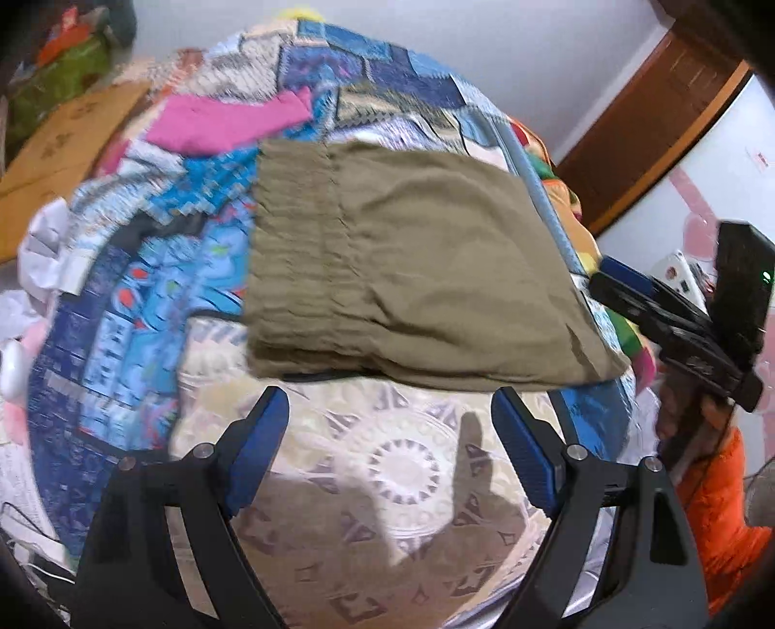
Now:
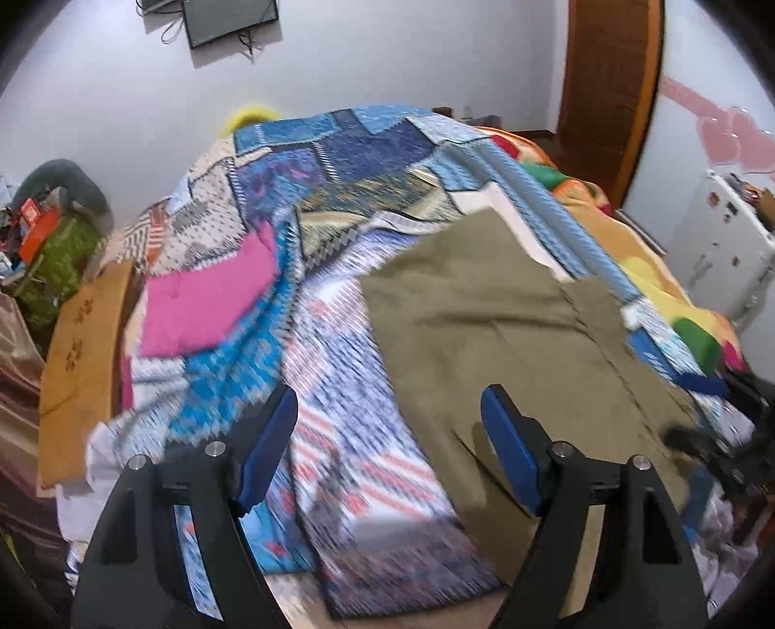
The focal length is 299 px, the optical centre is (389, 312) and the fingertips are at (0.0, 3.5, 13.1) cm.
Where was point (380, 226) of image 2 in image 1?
[414, 120]
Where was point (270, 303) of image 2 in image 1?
[294, 136]
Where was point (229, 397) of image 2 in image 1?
[225, 186]
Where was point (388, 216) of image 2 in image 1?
[420, 119]
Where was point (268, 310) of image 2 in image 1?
[291, 140]
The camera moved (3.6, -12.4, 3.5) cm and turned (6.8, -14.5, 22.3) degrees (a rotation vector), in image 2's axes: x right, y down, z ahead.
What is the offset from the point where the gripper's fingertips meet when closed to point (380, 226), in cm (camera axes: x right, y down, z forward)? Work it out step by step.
Same point in image 1: (414, 120)
Lens distortion: too large to triangulate
Estimated depth ≈ 31.4 cm
Right of the camera ≈ -1.0 cm
Down from the camera ≈ -9.3 cm
Offset = (right, down, depth) − fingertips = (-1.0, -9.3, 31.4) − (0.0, 3.5, 13.1) = (-1.0, -12.8, 18.3) cm
Between the fingers? no
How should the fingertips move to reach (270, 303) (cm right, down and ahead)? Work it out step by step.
Same point in image 1: (294, 136)
Lens distortion: too large to triangulate
Estimated depth ≈ 32.7 cm
Right of the camera ≈ -13.9 cm
Down from the camera ≈ -1.0 cm
Offset = (right, down, depth) − fingertips = (-13.9, -1.0, 32.7) − (0.0, 3.5, 13.1) = (-13.9, -4.5, 19.6) cm
Between the fingers? no
